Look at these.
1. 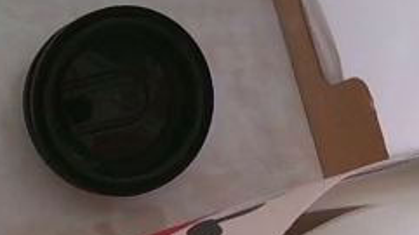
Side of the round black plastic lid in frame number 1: left.
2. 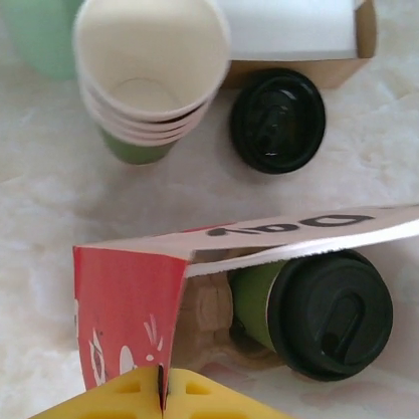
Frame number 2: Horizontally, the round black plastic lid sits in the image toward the right.
